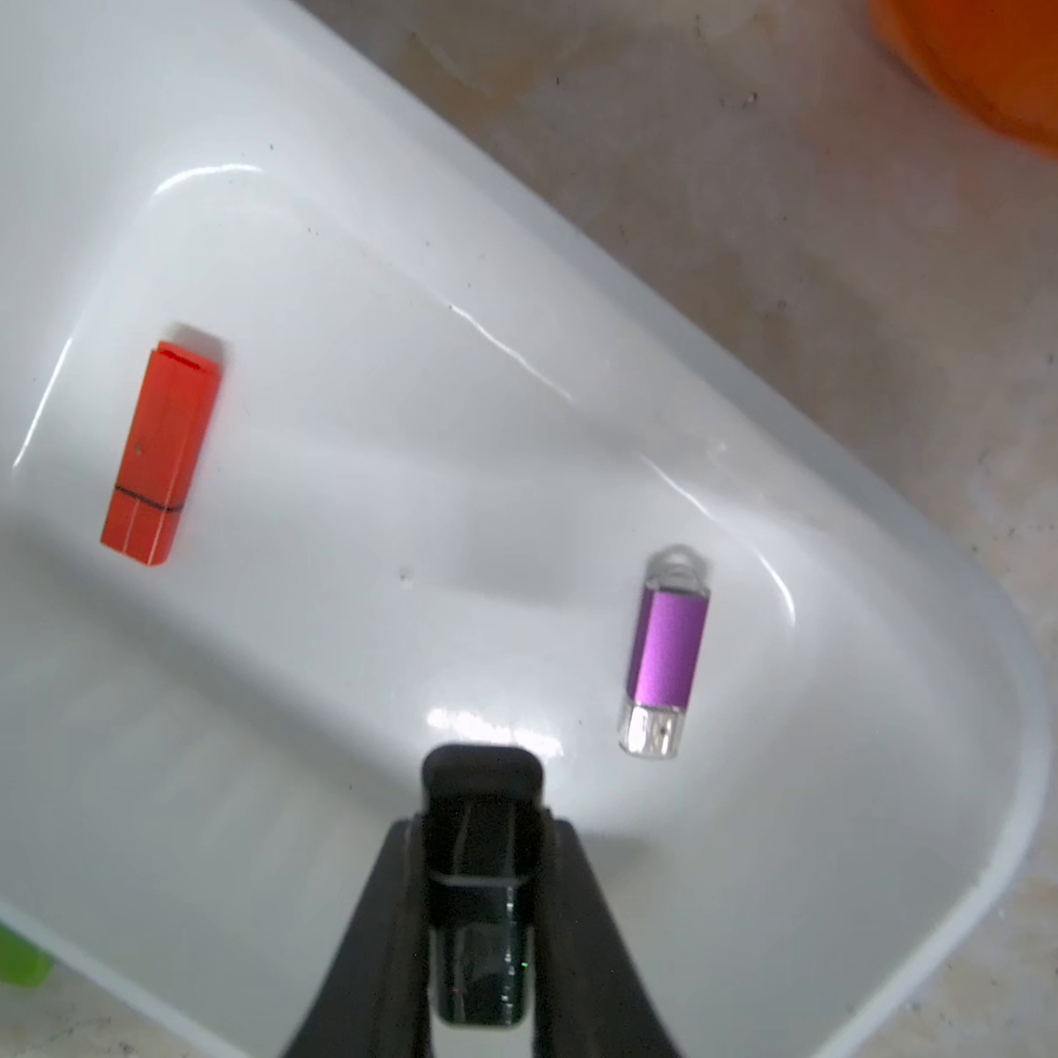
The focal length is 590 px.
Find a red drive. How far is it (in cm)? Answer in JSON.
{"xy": [161, 449], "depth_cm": 15.6}
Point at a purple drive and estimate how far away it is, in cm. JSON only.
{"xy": [666, 653], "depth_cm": 16.1}
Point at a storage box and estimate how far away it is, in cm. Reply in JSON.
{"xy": [337, 301], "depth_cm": 15.3}
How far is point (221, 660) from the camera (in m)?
0.173
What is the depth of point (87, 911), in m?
0.125
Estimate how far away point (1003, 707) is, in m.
0.105
